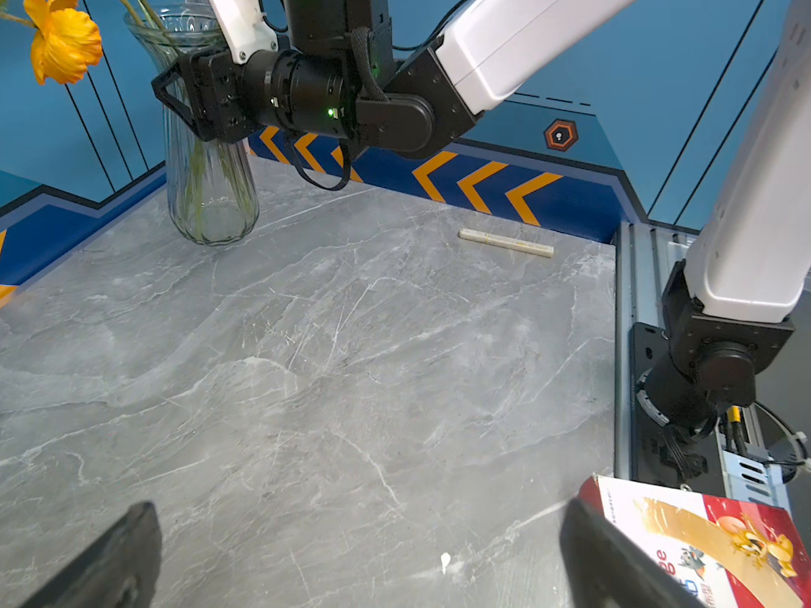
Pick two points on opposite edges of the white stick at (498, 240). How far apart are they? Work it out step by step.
Actual size ≈ 13.5 cm
Edges: (459, 232), (553, 252)
Apparent size = √((553 − 459)² + (252 − 232)²) = 96 px
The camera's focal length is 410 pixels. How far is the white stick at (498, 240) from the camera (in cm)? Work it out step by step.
Depth = focal length × actual size / apparent size = 410 × 13.5 / 96 = 57.7 cm
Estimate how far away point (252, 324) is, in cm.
49.4
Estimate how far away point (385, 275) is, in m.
0.55
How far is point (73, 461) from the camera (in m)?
0.38
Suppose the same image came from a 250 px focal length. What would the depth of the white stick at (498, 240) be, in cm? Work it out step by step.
Depth = focal length × actual size / apparent size = 250 × 13.5 / 96 = 35.2 cm
